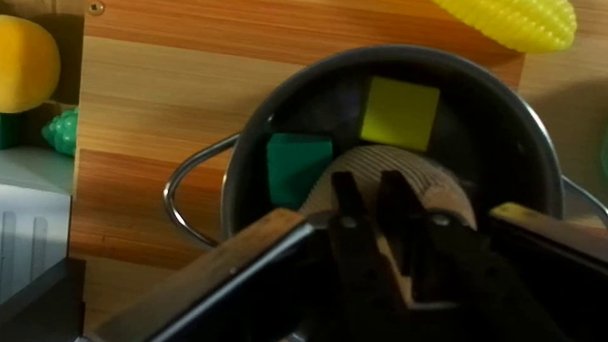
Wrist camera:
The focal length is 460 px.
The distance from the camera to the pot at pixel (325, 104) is 20 cm.
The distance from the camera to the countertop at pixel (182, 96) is 25 cm.
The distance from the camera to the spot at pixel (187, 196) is 27 cm.
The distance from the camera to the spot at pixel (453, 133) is 20 cm.
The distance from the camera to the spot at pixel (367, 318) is 8 cm.
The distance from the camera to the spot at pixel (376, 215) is 15 cm.
